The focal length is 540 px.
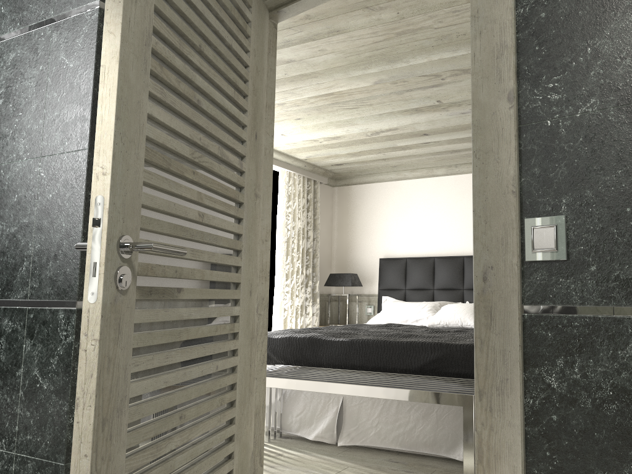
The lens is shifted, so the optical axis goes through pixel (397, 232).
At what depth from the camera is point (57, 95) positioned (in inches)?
82.0

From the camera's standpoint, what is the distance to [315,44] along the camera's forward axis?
3642mm

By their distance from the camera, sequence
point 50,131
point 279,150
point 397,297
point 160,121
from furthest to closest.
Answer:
point 397,297, point 279,150, point 50,131, point 160,121

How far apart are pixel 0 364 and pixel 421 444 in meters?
2.55

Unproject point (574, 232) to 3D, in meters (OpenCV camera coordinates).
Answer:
(0.51, 0.00, 1.53)

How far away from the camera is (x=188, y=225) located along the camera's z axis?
5.92 ft

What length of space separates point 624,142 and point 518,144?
0.31 metres

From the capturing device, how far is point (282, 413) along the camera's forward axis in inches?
168

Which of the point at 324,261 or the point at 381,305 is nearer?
the point at 381,305

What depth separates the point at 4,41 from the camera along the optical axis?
2302mm

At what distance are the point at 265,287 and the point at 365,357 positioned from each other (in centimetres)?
178

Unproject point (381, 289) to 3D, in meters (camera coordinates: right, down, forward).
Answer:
(-0.20, 0.75, 7.19)

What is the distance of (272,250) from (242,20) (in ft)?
15.5

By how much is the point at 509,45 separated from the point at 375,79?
2.64 m

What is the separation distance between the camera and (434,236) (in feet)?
23.2

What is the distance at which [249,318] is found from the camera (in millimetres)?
2271

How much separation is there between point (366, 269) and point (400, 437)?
3812mm

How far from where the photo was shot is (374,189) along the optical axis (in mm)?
7547

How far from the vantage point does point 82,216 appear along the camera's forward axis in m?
1.94

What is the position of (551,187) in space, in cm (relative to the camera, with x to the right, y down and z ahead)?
(46, -13, 159)

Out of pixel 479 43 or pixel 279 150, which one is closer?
pixel 479 43

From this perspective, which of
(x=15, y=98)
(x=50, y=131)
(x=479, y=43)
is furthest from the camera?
(x=15, y=98)

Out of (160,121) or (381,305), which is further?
(381,305)
